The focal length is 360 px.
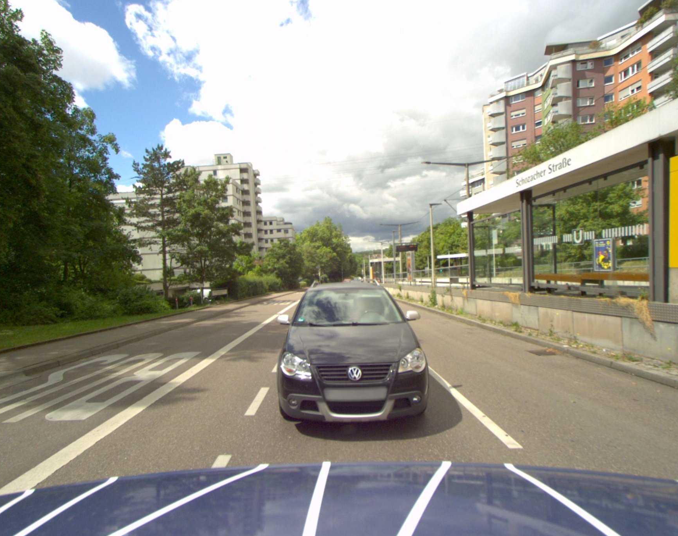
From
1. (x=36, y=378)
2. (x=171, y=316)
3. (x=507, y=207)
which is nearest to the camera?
(x=36, y=378)

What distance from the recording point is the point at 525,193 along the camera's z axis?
8.68 metres

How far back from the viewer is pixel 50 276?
16.1m

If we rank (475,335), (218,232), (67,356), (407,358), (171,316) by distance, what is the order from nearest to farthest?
1. (407,358)
2. (67,356)
3. (475,335)
4. (171,316)
5. (218,232)

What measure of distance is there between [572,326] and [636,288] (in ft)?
5.01

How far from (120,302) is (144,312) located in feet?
4.66

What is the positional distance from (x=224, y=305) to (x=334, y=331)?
19806mm

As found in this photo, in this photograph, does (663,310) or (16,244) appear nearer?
(663,310)

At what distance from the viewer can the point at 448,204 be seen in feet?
87.0

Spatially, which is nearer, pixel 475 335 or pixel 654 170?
pixel 654 170

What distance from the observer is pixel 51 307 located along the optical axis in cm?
1610

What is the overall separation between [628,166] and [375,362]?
19.9 feet

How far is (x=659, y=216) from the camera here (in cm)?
540

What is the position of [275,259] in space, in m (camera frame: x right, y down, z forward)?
(-8.96, -1.05, 48.95)

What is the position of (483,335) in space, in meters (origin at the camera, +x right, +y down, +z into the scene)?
(3.89, 1.85, 9.68)

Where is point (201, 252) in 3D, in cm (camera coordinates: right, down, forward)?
(-918, -99, 2338)

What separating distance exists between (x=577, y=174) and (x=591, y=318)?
2.72m

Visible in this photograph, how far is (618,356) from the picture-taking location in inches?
241

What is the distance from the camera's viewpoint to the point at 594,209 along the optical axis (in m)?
32.7

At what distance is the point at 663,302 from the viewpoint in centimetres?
539

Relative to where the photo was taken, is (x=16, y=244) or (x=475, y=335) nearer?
(x=475, y=335)

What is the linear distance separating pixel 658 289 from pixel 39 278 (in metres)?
21.0

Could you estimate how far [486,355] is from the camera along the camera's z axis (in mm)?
7247
